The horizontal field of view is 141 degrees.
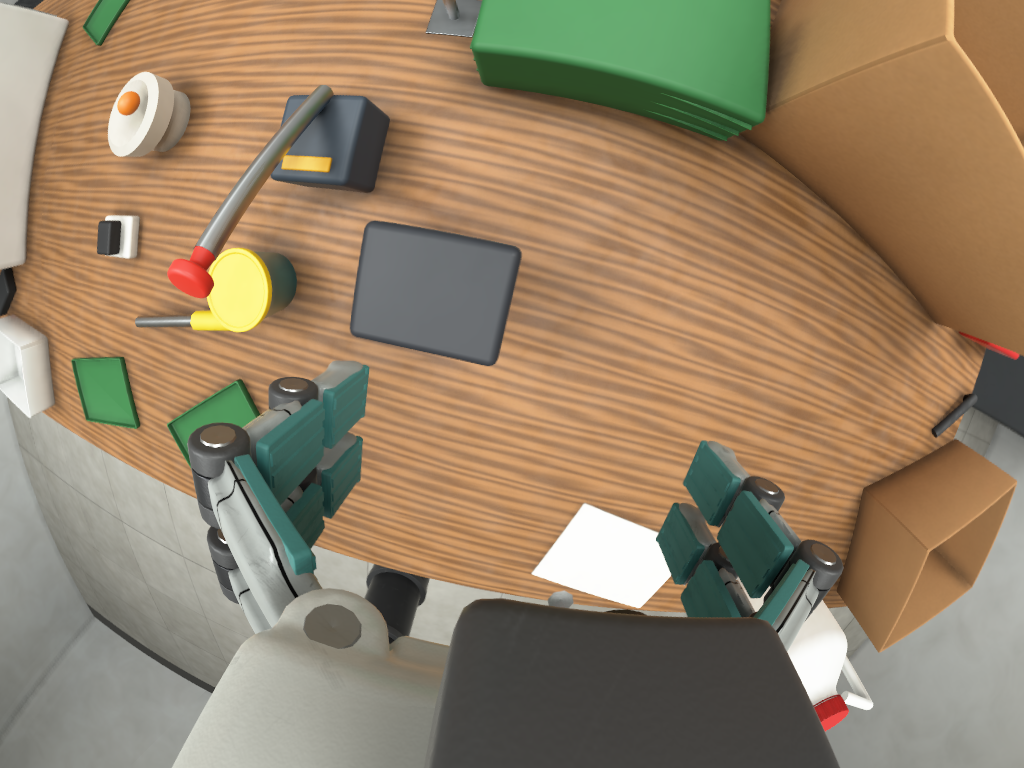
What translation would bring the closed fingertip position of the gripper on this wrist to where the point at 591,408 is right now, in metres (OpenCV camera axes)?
(0.097, 0.003, 0.380)

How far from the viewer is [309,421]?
0.10m

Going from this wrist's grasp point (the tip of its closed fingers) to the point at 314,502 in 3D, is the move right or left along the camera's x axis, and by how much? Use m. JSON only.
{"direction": "left", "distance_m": 0.063}

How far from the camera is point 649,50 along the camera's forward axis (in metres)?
0.29

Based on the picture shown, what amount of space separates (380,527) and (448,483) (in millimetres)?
148

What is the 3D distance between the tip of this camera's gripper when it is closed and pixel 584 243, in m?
0.38

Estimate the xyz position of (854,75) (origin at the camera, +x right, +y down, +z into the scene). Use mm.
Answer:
(265, -239, 179)

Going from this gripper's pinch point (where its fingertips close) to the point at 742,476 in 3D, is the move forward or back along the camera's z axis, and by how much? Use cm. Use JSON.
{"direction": "back", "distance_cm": 3.0}

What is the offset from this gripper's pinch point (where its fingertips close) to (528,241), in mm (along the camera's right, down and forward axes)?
(14, -193, 315)

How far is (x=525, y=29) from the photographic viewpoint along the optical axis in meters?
0.29

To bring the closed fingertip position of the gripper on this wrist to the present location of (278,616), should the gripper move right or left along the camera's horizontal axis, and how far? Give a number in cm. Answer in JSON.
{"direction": "left", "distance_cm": 4.0}

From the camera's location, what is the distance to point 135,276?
0.48 metres

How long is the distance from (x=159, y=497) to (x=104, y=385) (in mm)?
1632

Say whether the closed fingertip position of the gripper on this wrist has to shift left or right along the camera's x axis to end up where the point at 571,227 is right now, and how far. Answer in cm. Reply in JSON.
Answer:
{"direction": "right", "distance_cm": 6.3}

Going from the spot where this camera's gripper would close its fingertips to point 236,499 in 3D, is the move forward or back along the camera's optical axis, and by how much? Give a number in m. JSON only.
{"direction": "back", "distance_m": 0.082}

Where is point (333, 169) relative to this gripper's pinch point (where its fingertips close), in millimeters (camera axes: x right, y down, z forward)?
(-185, -245, 209)

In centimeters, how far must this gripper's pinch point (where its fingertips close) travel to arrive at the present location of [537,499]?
45.0

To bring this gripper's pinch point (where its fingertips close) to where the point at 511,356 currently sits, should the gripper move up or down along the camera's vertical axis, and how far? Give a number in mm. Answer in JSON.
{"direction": "up", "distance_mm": 62}

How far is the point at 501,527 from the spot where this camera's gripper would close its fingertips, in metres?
0.48

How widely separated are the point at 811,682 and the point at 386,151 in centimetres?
93.1
